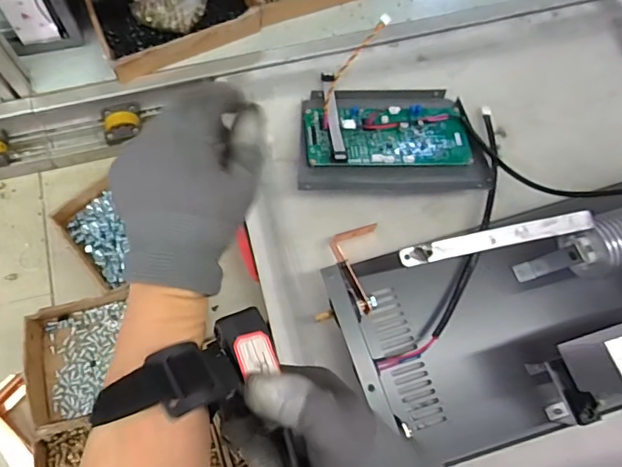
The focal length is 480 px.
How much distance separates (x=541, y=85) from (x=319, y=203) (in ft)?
1.158

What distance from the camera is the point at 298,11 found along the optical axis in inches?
27.27

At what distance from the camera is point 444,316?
58.9 cm

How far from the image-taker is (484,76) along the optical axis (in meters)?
0.698

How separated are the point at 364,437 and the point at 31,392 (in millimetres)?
470

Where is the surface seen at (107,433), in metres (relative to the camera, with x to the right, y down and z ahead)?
(-0.109, 0.107, 0.242)

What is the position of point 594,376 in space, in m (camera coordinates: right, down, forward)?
(0.256, 0.132, 0.501)

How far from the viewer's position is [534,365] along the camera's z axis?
0.597 metres

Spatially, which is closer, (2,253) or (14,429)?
(14,429)

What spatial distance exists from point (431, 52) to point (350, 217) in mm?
276

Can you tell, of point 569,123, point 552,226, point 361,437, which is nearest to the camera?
point 361,437

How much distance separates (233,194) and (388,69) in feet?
1.614

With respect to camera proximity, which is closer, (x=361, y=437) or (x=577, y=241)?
(x=361, y=437)

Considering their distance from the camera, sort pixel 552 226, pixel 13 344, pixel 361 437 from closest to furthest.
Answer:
pixel 361 437, pixel 552 226, pixel 13 344

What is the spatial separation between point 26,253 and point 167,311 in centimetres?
48.4

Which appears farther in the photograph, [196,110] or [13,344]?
[13,344]

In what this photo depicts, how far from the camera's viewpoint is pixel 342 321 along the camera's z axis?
0.525 meters

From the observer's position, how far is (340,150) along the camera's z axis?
1.953 feet

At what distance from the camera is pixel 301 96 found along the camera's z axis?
0.649 meters

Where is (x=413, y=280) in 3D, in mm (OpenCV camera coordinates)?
(115, 55, 602)

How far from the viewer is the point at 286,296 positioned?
1.926 feet

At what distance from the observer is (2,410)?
561 mm

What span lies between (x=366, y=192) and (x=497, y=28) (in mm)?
333
